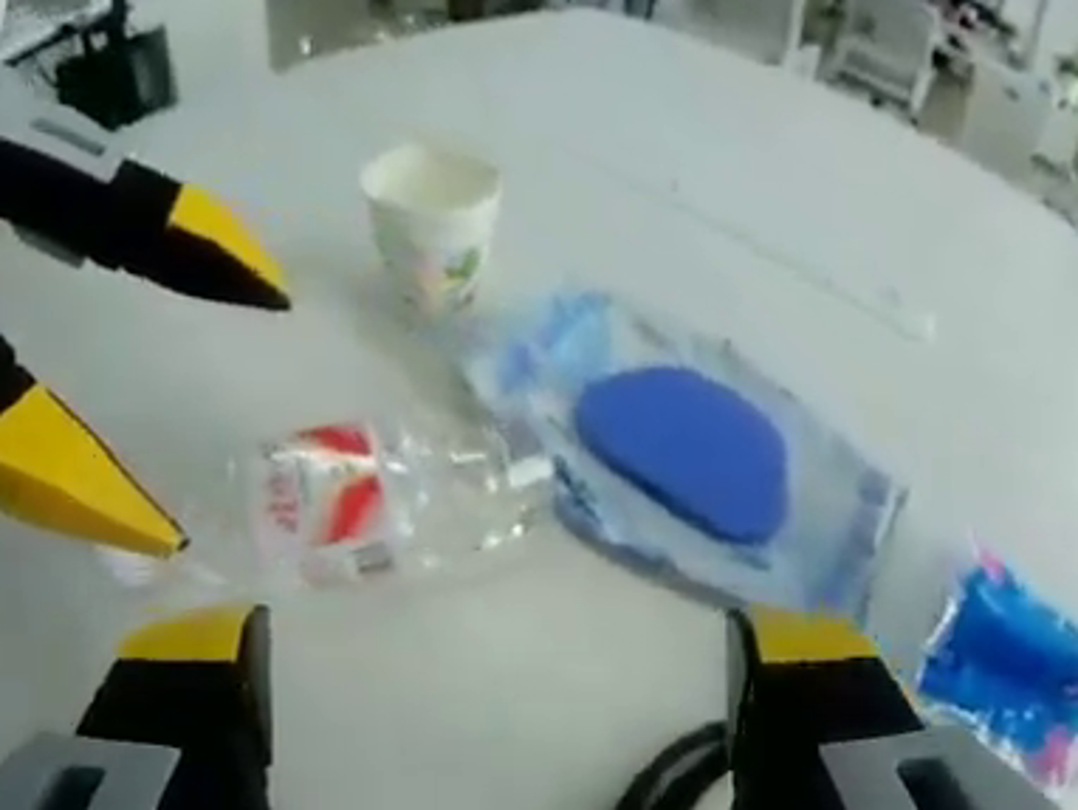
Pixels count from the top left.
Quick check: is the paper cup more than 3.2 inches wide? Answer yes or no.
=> no
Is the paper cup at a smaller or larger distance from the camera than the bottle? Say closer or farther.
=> farther
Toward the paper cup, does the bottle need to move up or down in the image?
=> up
